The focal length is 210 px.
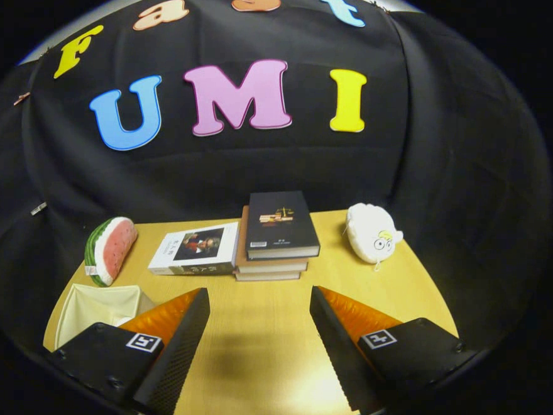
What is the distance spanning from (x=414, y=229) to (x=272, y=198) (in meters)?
0.773

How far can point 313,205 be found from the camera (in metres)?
0.884

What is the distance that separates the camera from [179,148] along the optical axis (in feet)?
2.210

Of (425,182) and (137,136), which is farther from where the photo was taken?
(425,182)

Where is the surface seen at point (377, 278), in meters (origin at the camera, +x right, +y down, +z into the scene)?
(0.271, 0.211, 0.466)

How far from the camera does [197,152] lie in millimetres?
695

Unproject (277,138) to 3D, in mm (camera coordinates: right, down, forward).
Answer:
(7, -287, 714)

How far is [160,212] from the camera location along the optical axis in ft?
2.602

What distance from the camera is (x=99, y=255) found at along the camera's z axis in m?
0.426

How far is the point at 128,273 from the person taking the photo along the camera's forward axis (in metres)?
0.495

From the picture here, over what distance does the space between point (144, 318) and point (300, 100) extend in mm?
778

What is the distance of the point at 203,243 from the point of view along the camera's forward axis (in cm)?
54.7

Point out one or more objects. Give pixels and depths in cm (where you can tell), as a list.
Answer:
- cream fabric storage box [95,307]
- white cover [195,248]: 53.0 cm
- wooden table [262,329]: 36.6 cm
- white plush toy [371,232]: 50.4 cm
- watermelon-slice plush [110,248]: 46.7 cm

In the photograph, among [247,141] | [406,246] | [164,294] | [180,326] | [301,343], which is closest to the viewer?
[180,326]

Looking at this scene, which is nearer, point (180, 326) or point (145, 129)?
point (180, 326)

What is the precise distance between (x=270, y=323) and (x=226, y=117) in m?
0.721

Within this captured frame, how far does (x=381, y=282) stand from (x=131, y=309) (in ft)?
1.931

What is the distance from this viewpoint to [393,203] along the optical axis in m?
0.972
